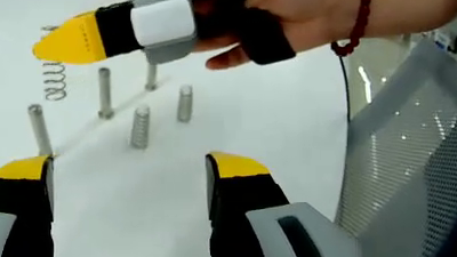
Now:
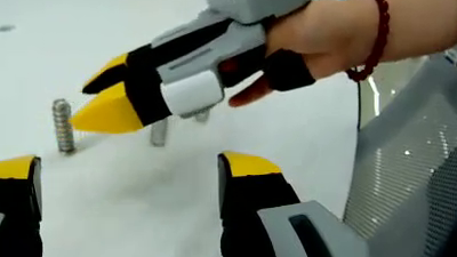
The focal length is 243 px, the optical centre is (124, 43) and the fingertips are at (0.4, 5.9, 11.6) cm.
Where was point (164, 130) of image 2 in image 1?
[145, 132]
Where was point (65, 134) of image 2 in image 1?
[43, 137]
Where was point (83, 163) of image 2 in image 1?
[65, 167]
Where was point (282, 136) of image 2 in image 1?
[269, 132]
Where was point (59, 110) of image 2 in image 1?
[35, 115]
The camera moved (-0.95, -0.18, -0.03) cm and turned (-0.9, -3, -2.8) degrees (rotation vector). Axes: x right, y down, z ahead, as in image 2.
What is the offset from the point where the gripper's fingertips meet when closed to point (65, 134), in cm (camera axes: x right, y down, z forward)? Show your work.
Same point in image 1: (43, 137)
Lens distortion: noticeable, but triangulation still works here
Corrected for the turn = (43, 137) rotated by (0.9, 3, 2.8) degrees = (53, 127)
Disparity in x = 53 - 65 = -12 px
Pixels from centre = 53 - 124 = -71 px
Depth = (focal length × move right - pixels from centre × move ahead) / disparity = (243 × (-0.95) - (-71) × (-0.03)) / (-12) = (-230.85 - 2.13) / (-12) = -232.98 / (-12) = 19.4 cm
Right of the camera ≈ -5.1 cm
Down from the camera ≈ 7.8 cm
From the fingertips = (right, down, depth) - fingertips = (-5.1, 7.8, 19.4) - (0.4, 5.9, 11.6) = (-5.5, 1.9, 7.8) cm
Would closing now pinch that exact spot? no
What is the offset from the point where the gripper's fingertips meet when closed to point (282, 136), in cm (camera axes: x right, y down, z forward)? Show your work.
Same point in image 1: (269, 132)
Lens distortion: too large to triangulate
Depth by eye ≈ 21.6 cm
Right of the camera ≈ 17.8 cm
Down from the camera ≈ 10.4 cm
From the fingertips = (right, down, depth) - fingertips = (17.8, 10.4, 21.6) - (0.4, 5.9, 11.6) = (17.4, 4.5, 10.0) cm
Would closing now pinch that exact spot? no
